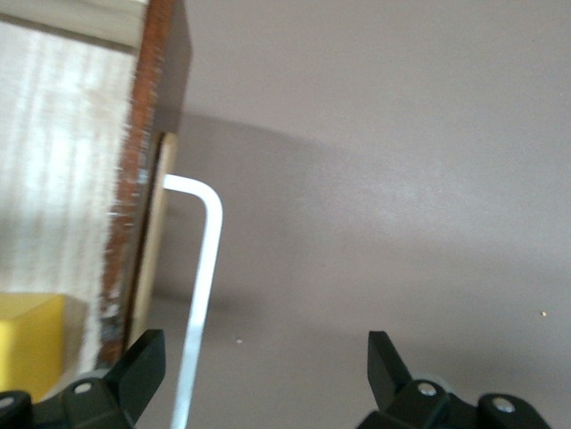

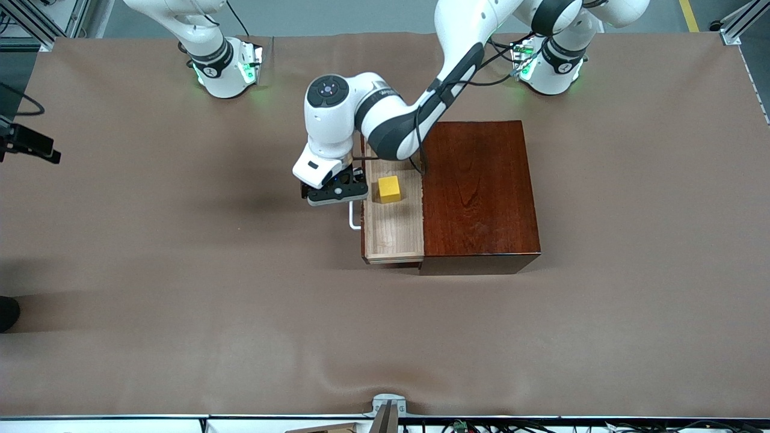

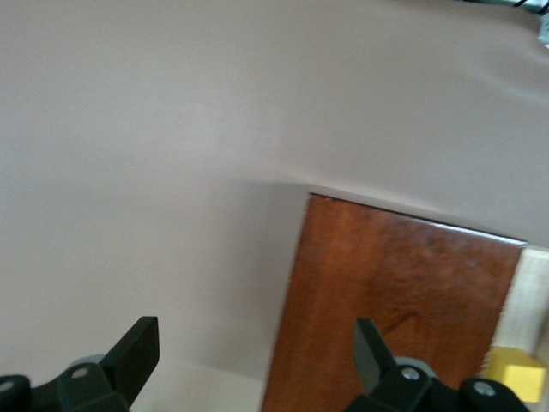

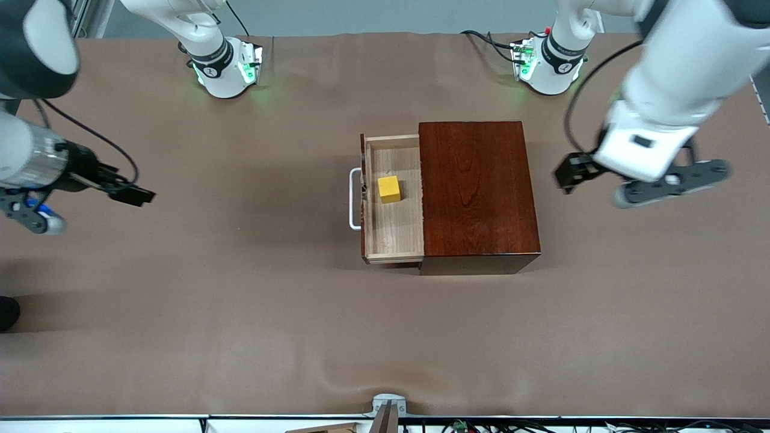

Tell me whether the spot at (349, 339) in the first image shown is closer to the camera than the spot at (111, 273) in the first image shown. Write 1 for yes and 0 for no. 0
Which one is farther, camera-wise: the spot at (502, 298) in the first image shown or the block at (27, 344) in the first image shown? the spot at (502, 298) in the first image shown
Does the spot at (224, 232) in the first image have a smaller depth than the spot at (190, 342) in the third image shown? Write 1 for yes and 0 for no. 1
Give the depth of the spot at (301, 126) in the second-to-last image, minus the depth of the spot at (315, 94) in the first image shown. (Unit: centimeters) 27.9 cm
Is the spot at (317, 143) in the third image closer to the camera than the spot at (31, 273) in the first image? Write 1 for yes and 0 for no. 0
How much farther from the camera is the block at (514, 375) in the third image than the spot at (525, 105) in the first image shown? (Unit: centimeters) 16.0 cm
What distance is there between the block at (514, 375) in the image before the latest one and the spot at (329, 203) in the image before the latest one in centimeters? roughly 41.9 cm
